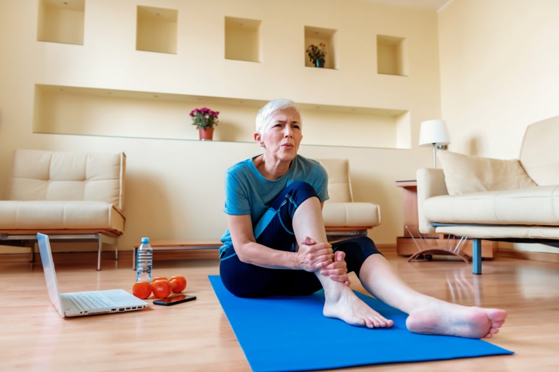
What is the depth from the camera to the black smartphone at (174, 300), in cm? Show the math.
Edge pixels: (153, 304), (194, 295)
Actual span parallel to the image plane: about 17.8 cm
Span in pixels = sqrt((194 - 153)^2 + (304 - 295)^2) = 42 px
Focal length: about 410 px
Depth = focal length * actual span / span in pixels = 410 * 17.8 / 42 = 173.8 cm
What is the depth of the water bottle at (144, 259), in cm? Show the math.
Edge pixels: (144, 237), (144, 281)
Actual span parallel to the image plane: about 27.8 cm
Span in pixels = 281 - 237 = 44 px
Depth = focal length * actual span / span in pixels = 410 * 27.8 / 44 = 259.0 cm
